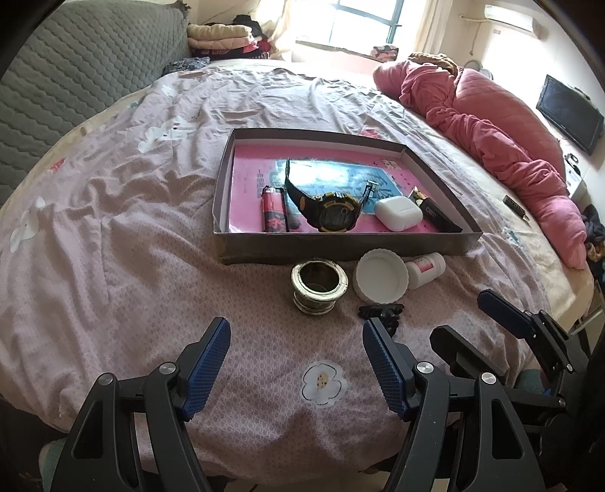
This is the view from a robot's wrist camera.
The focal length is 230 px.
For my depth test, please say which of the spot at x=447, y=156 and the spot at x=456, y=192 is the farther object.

the spot at x=447, y=156

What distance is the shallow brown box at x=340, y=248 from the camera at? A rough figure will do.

195 millimetres

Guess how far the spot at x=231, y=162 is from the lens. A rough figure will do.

284 millimetres

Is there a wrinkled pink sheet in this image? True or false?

true

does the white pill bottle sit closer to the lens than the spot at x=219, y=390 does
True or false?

false

